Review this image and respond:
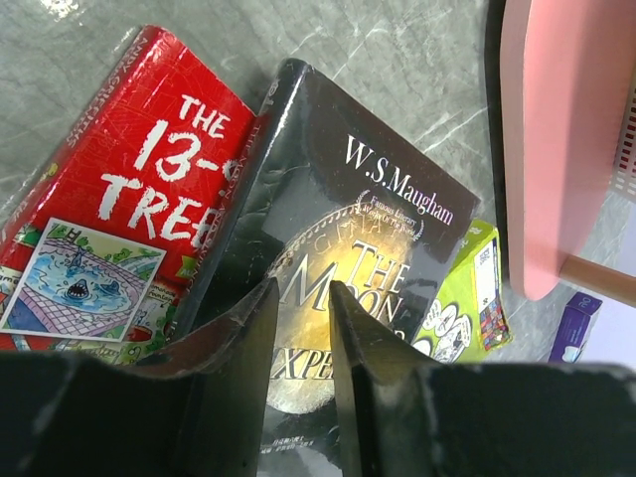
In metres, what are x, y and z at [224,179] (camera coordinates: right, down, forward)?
(-0.034, -0.023, 0.143)

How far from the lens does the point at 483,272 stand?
306 millimetres

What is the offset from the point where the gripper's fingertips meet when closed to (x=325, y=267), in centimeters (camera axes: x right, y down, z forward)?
(1.0, -0.6, 1.8)

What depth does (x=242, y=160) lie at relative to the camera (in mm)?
138

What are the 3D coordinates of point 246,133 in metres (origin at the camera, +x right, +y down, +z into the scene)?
(-0.025, -0.039, 0.141)

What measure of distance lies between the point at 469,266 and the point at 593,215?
0.863 feet

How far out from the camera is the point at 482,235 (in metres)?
0.295

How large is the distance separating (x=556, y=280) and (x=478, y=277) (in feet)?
0.689

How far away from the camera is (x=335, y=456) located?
227 millimetres

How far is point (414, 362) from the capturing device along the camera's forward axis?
7.5 cm

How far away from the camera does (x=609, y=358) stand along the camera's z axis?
0.800 meters

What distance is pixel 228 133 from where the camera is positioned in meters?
0.137

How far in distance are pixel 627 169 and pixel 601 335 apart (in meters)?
0.575

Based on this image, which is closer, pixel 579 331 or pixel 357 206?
pixel 357 206

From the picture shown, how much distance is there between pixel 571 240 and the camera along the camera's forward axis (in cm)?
42.4

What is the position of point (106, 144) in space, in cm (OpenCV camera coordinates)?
(-6.2, -2.9, 11.5)

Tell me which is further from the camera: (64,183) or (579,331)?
(579,331)

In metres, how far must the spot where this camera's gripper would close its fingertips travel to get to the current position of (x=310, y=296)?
0.019

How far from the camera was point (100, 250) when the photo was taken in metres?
0.124

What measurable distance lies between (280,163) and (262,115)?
0.018 m

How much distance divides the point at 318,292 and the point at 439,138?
0.462ft

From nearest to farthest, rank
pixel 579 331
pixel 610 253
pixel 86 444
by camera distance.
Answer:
1. pixel 86 444
2. pixel 579 331
3. pixel 610 253

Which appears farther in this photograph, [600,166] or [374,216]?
[600,166]

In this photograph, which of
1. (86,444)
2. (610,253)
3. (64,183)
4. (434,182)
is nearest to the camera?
(86,444)

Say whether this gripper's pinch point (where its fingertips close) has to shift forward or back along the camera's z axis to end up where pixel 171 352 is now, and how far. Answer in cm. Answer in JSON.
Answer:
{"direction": "back", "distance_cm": 7.1}

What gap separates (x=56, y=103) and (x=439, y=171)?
0.161m

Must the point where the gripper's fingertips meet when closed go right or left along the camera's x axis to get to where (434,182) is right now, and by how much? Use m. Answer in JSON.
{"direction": "right", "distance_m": 0.065}
